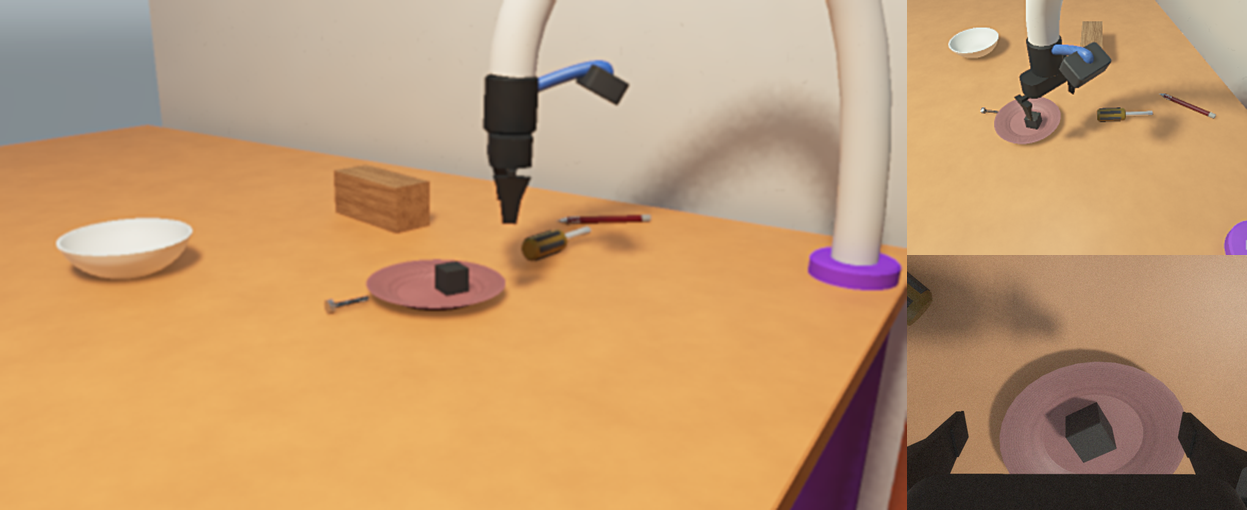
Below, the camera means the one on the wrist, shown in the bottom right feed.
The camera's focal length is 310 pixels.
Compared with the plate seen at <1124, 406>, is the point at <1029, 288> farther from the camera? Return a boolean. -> false
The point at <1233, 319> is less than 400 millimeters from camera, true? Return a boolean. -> true
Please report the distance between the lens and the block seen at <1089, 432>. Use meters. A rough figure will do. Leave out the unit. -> 0.21
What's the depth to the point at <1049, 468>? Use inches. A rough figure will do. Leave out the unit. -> 10
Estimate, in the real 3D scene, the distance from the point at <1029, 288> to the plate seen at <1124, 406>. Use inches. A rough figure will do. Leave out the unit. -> 4
